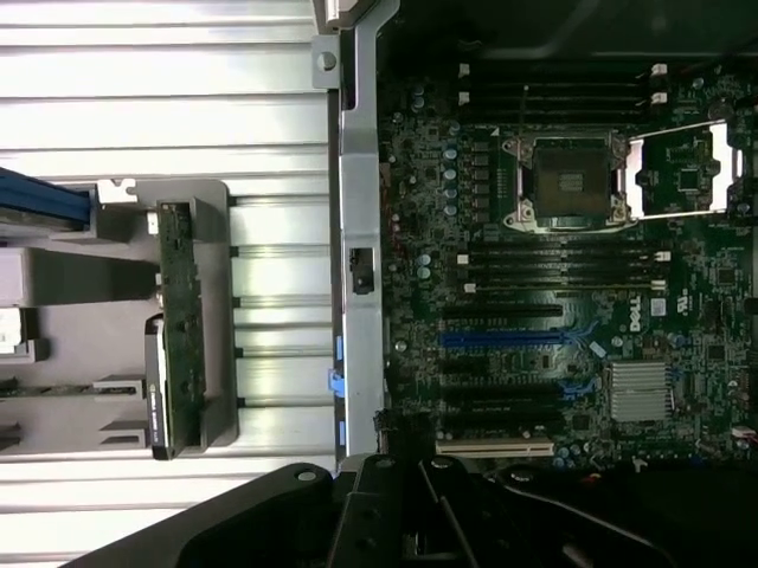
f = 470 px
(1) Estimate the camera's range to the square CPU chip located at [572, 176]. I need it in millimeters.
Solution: 347 mm
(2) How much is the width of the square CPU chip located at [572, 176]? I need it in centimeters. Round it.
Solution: 6 cm
